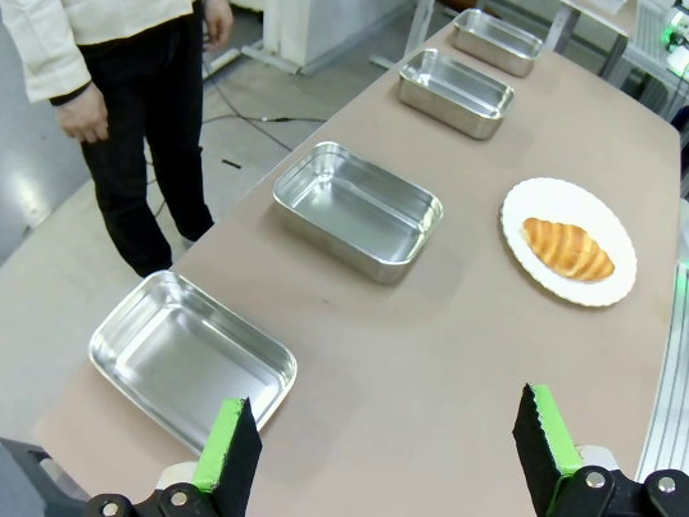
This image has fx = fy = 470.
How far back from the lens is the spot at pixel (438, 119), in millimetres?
735

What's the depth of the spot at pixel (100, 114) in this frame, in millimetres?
746

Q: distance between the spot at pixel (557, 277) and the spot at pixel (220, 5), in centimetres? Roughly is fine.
88

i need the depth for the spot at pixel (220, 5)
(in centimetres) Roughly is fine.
91

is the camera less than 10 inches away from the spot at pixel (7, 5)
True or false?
False

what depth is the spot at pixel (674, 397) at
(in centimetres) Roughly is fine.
67

